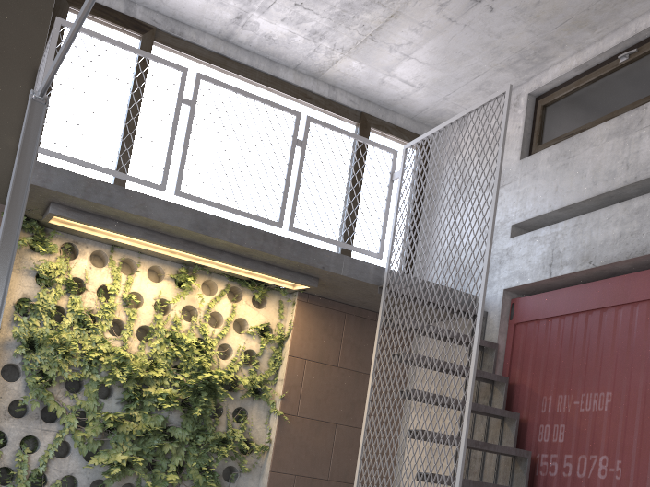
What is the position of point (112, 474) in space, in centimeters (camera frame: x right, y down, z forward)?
(-165, 178, 617)

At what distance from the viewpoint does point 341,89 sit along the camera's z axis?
313 inches

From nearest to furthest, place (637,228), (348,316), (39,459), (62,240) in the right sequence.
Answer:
(637,228) → (39,459) → (62,240) → (348,316)

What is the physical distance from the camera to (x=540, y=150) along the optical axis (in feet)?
22.5

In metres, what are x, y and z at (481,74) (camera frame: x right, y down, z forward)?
(1.36, -1.44, 7.26)

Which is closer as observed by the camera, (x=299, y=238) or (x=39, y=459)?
(x=39, y=459)

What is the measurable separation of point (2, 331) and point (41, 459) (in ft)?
3.28

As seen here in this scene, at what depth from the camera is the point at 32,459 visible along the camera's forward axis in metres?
6.04

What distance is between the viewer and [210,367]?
22.3 feet

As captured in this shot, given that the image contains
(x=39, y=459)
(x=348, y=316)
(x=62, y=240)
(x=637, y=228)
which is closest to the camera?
(x=637, y=228)

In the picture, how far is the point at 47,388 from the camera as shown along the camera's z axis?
6.20 meters

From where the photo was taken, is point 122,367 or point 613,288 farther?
point 122,367

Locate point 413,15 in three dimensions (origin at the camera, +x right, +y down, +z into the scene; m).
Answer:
(0.70, -1.74, 6.65)

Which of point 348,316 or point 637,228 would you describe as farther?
point 348,316

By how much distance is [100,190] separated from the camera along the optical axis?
5708mm

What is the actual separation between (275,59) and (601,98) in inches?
114

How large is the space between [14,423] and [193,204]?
2.29m

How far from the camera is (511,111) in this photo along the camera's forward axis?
732 cm

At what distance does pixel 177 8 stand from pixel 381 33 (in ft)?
5.54

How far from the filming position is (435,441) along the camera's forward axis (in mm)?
5159

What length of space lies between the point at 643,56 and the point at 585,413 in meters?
2.66

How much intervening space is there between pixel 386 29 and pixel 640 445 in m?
3.85

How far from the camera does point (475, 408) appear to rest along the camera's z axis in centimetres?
583
